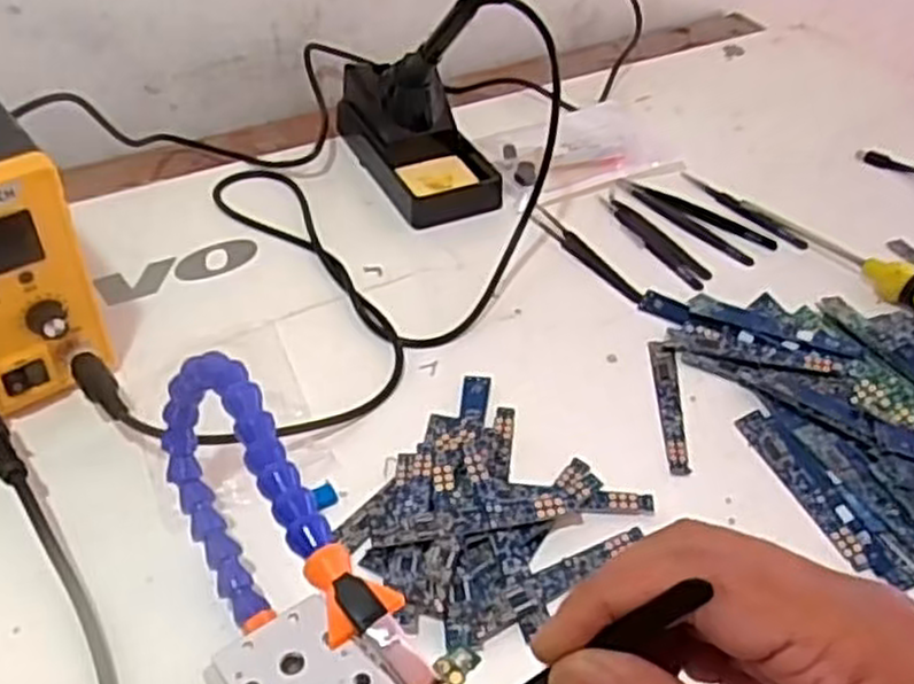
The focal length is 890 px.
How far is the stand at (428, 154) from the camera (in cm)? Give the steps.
Opposite edges: (355, 64), (452, 222)
True size across the view ≈ 13.6 cm
Size in the image = √((452 - 355)² + (222 - 64)²) = 185 px
Distance from the camera = focal length · true size / size in the image = 890 · 13.6 / 185 = 65.4 cm
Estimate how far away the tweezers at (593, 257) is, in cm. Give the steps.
Opposite edges: (535, 213), (641, 301)
True size across the view ≈ 9.2 cm
Size in the image = √((641 - 535)² + (301 - 213)²) = 138 px
Distance from the camera = focal length · true size / size in the image = 890 · 9.2 / 138 = 59.3 cm
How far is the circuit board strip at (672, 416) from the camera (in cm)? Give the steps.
Opposite edges: (660, 342), (682, 476)
True size across the view ≈ 7.6 cm
Size in the image = √((682 - 660)² + (476 - 342)²) = 136 px
Distance from the camera = focal length · true size / size in the image = 890 · 7.6 / 136 = 49.7 cm
